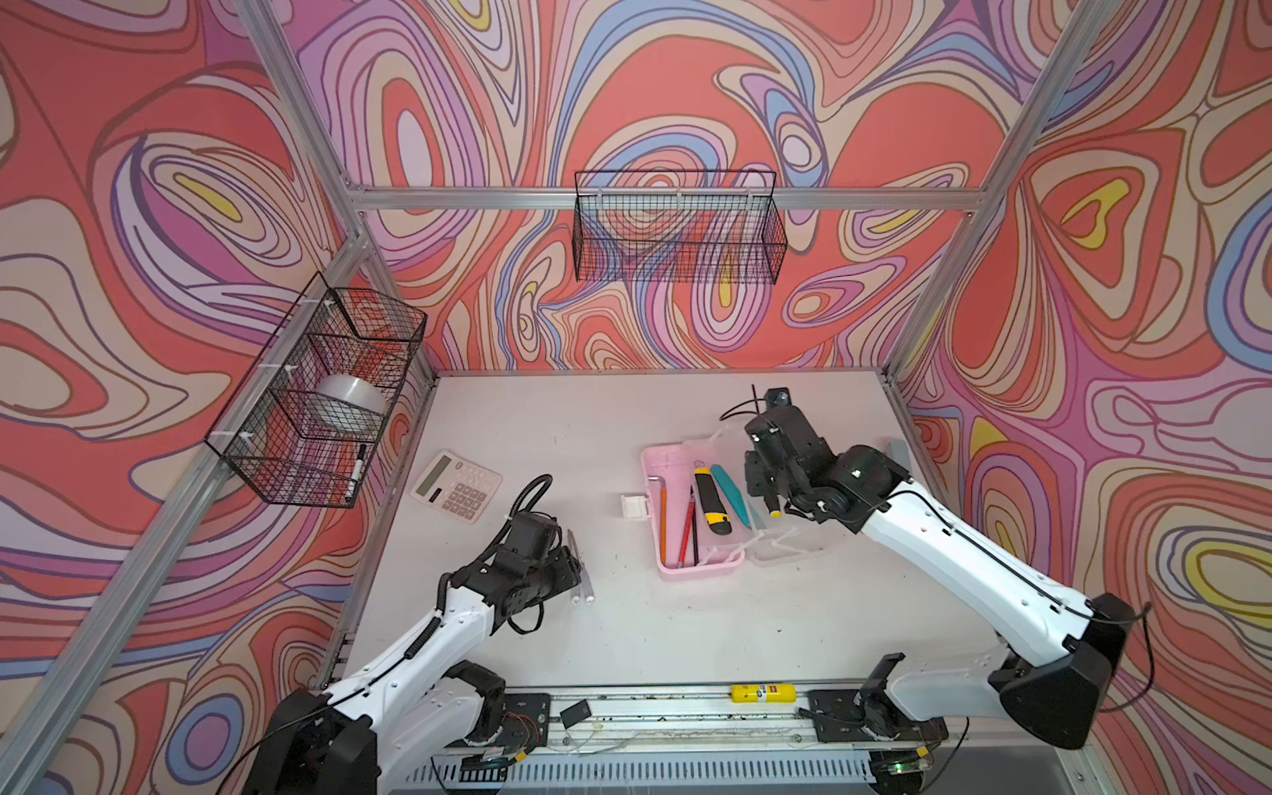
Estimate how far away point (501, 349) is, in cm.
122.3
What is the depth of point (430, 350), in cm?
121.9
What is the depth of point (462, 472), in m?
1.02
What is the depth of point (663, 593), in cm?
88.4
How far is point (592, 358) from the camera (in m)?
1.25
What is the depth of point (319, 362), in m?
0.80
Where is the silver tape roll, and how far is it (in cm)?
(346, 393), 75.0 cm
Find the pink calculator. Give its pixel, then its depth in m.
(453, 483), 0.999 m
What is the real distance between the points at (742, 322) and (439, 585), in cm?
89.2
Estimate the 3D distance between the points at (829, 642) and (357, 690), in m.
0.71
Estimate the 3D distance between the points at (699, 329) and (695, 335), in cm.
2.0
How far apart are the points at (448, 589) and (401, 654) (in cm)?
10.1
